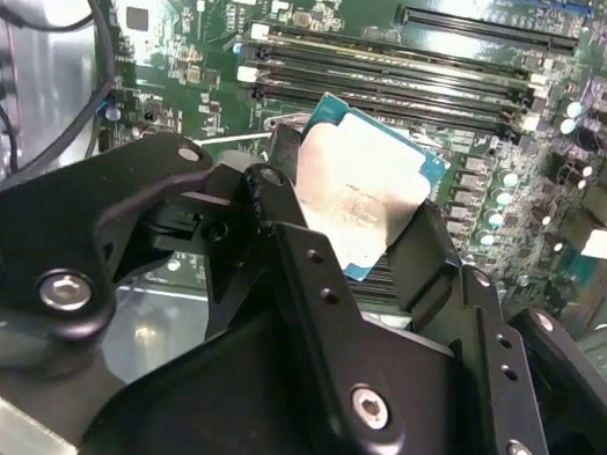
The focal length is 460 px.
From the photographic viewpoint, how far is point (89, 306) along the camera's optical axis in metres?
0.062

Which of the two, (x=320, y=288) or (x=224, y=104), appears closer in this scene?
(x=320, y=288)

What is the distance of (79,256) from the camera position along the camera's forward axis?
6.8 cm

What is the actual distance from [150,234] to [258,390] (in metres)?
0.050

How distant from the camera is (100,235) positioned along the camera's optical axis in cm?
7.5

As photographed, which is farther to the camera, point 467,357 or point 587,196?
point 587,196

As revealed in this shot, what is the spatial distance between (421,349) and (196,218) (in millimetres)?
57

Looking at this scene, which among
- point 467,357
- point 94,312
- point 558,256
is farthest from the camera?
point 558,256

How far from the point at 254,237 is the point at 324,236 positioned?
15mm

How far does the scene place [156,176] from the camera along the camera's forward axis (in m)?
0.093

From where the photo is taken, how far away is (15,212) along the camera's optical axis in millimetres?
69

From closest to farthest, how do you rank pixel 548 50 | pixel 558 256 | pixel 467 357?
pixel 467 357
pixel 548 50
pixel 558 256

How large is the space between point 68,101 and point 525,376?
0.275 m

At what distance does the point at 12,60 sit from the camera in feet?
0.850

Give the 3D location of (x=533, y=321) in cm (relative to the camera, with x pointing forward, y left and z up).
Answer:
(11.1, -5.6, -2.3)

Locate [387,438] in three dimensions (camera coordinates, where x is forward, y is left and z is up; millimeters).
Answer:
(60, -11, -27)

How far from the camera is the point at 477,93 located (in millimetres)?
242

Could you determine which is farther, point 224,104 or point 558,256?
point 558,256

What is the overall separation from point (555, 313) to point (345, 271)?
0.216 m

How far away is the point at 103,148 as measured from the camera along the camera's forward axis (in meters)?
0.265

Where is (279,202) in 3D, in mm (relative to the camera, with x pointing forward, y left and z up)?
(103, 5, 6)

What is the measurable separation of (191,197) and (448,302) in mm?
68

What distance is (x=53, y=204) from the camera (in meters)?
0.074
